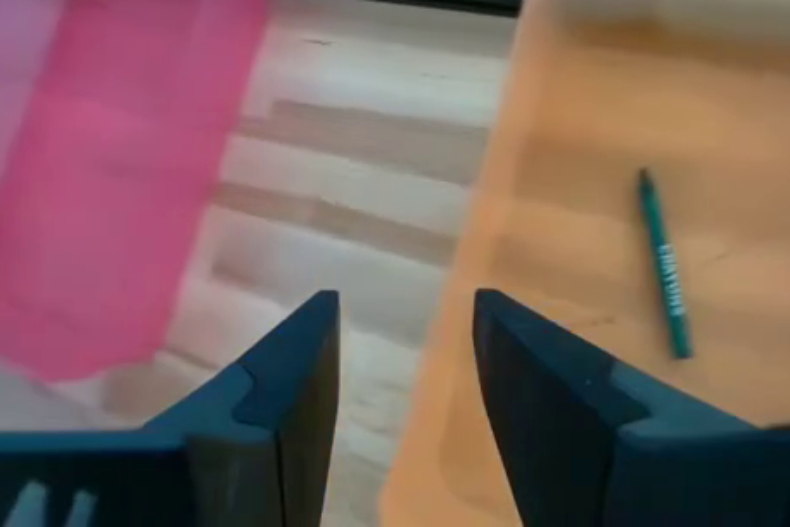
Q1. Which side of the green crayon seen at <661, 265> do I put my fingers on to slide it closer to the gripper, left or right, in the camera view?
(a) right
(b) left
A1. a

Q2. If one arm comes in from the left edge of the photo and another from the right, which arm is nearer to the orange bin seen at <764, 61>, left or right?
(a) right
(b) left
A2. a

Q3. Would the green crayon seen at <661, 265> sit on the left once the photo is rotated through 180 degrees?
(a) yes
(b) no
A3. a

Q4. A crop window starts centred on the image; to move it farther from the orange bin seen at <764, 61>, should it slide left or right?
(a) left
(b) right
A4. a

